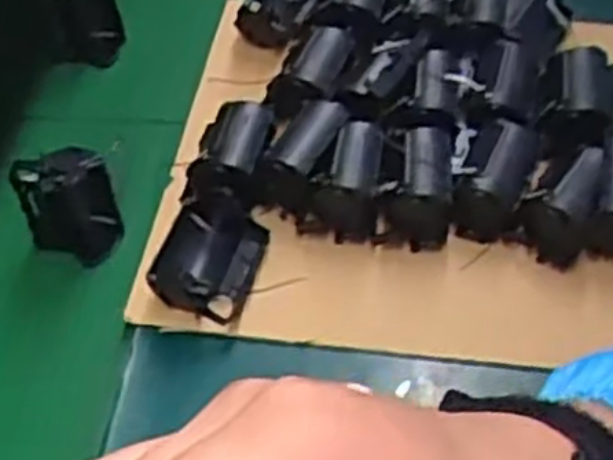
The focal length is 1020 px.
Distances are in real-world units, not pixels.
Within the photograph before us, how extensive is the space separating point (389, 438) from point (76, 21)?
0.574m

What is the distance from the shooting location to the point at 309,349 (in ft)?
1.862

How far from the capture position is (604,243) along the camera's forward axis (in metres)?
0.578

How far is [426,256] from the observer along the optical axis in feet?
1.961

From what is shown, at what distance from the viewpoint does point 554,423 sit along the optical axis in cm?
30.3

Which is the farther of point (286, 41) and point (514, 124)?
point (286, 41)

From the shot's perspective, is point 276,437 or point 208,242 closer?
point 276,437

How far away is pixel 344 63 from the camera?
66.1cm

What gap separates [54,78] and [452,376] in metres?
0.381

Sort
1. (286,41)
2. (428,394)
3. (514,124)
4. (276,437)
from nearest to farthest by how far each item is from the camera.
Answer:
1. (276,437)
2. (428,394)
3. (514,124)
4. (286,41)

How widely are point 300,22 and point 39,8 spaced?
1.583ft

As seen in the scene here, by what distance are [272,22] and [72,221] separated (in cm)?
18.9

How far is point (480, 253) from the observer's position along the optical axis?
597 mm

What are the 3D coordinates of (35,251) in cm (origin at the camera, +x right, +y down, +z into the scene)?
(-16.9, 1.4, 63.6)

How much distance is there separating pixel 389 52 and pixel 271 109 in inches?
3.33

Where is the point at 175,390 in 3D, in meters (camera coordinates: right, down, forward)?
(-0.073, 0.090, 0.567)

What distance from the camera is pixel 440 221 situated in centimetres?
59.2

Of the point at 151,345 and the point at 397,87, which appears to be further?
the point at 397,87

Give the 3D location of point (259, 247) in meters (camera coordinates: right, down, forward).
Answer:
(-0.028, 0.011, 0.608)

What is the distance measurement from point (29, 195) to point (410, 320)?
0.791 ft

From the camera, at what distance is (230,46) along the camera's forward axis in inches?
28.42

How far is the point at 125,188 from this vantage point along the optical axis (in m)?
0.646

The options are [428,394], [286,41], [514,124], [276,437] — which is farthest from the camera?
[286,41]
